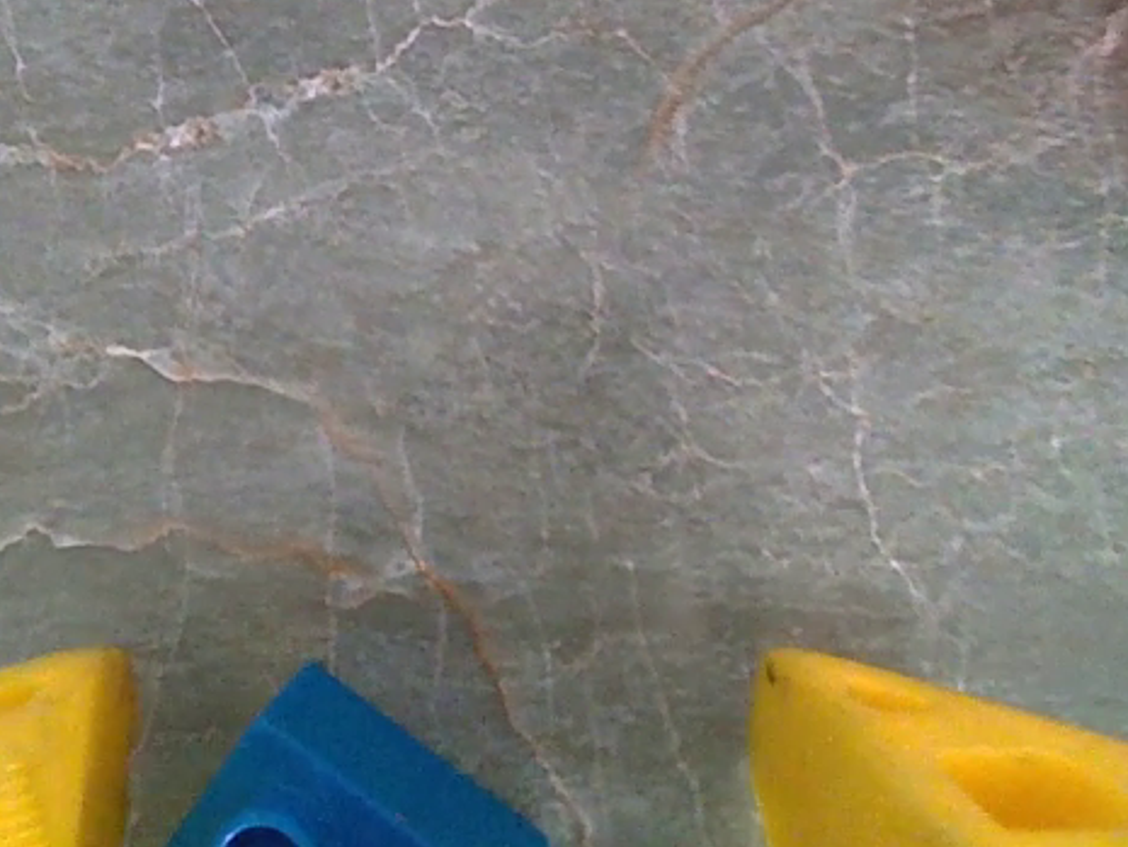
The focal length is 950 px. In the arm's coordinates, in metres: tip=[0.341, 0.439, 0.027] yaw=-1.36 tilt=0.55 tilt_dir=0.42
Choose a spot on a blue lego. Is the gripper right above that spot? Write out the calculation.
Blue lego: at (350, 821)
Going straight down, the gripper lands at: (455, 679)
Gap right in the picture ≈ -0.005 m
Gap up in the picture ≈ -0.006 m
Picture right, in the arm's axes = (cos(yaw), sin(yaw)) = (cos(-1.36), sin(-1.36)) = (0.209, -0.978)
Picture up, in the arm's axes = (-sin(yaw), cos(yaw)) = (0.978, 0.209)
Move = gap right × picture right + gap up × picture up = -0.005 × (0.209, -0.978) + (-0.006) × (0.978, 0.209) = (-0.007, 0.004) m
Target = tip + move = (0.341, 0.439) + (-0.007, 0.004) = (0.334, 0.443) m
Length of the move = √((-0.007)² + 0.004²) = 0.008 m
Lined up (within 0.02 m)? 0.008 < 0.02, so yes
